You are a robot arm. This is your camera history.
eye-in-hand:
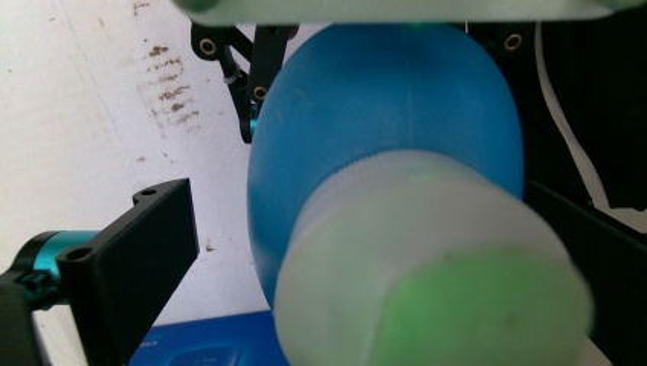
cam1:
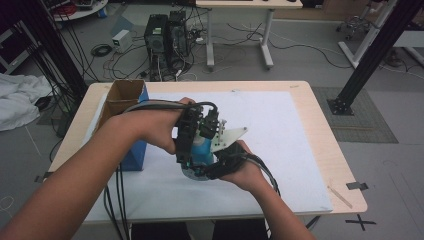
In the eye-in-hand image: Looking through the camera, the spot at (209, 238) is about 317 millimetres away.
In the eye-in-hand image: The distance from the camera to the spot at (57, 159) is 298 millimetres.
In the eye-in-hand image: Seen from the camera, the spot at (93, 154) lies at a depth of 295 millimetres.
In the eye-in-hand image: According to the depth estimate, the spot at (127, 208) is 311 millimetres from the camera.
